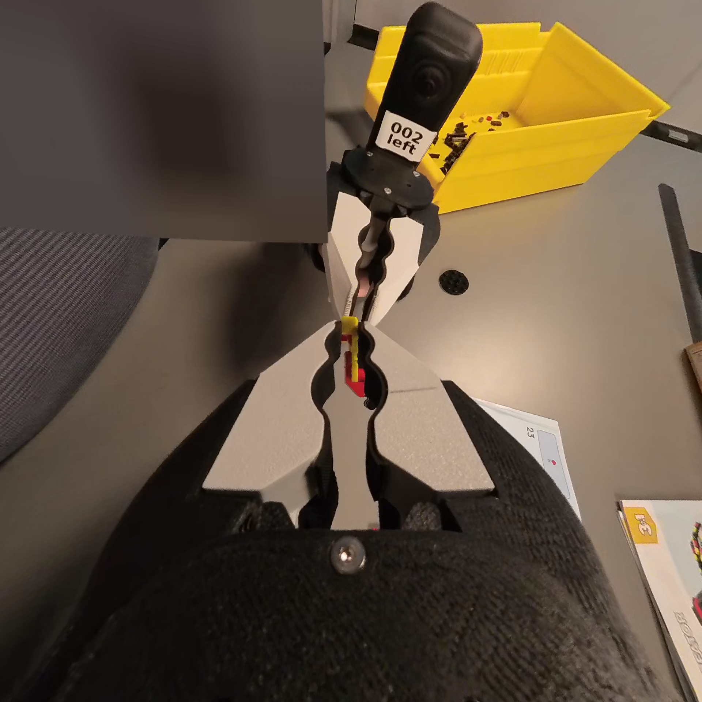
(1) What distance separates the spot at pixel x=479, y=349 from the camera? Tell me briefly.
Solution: Depth: 29.7 cm.
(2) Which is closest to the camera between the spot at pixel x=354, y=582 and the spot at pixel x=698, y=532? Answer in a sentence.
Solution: The spot at pixel x=354, y=582 is nearer.
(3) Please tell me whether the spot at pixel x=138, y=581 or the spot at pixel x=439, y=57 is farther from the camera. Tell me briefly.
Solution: The spot at pixel x=439, y=57, I'd say.
